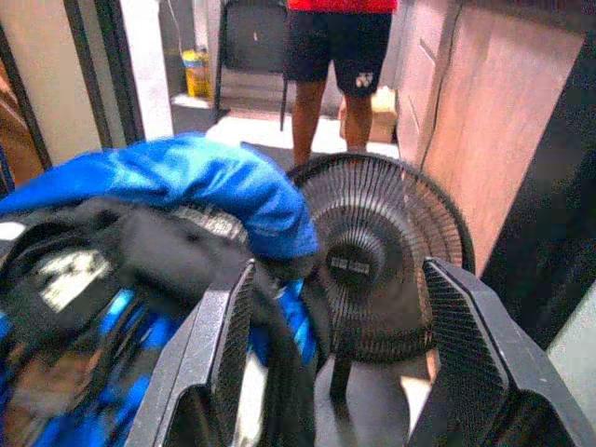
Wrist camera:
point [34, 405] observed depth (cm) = 22.0
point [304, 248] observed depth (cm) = 38.2
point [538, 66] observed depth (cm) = 55.3
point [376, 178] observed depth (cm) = 50.6
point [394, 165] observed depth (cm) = 49.0
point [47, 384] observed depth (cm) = 22.0
